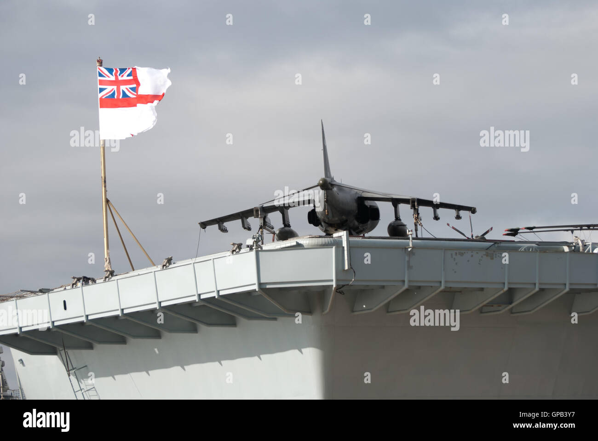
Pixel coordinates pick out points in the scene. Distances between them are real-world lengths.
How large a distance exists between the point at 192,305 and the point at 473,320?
9238mm

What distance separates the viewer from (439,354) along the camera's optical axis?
24.0 metres

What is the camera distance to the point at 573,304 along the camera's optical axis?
25188 millimetres

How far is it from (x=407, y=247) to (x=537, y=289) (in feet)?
14.9

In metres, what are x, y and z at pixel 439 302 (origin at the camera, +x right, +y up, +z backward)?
(4.48, -2.60, -23.42)

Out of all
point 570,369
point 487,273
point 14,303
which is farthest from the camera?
point 14,303

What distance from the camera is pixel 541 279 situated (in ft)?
73.6

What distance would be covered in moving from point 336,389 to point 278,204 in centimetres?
1184

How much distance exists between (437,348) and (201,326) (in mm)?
8234

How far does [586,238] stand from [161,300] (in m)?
16.5

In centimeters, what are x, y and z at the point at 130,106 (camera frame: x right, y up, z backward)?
(-785, 530, -3419)

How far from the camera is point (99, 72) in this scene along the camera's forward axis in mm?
34469

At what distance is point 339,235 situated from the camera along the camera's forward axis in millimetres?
21703

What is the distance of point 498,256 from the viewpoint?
2191 centimetres

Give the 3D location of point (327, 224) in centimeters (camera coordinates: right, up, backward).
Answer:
(131, -18, -3334)

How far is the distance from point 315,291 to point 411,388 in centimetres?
511

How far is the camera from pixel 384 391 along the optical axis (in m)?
23.6

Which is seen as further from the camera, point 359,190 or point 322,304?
point 359,190

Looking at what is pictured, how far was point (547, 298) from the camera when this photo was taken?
76.8 feet

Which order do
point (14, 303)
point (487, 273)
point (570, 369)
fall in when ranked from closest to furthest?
point (487, 273), point (570, 369), point (14, 303)

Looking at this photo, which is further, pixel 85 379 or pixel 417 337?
pixel 85 379

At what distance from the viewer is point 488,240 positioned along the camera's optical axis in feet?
79.9
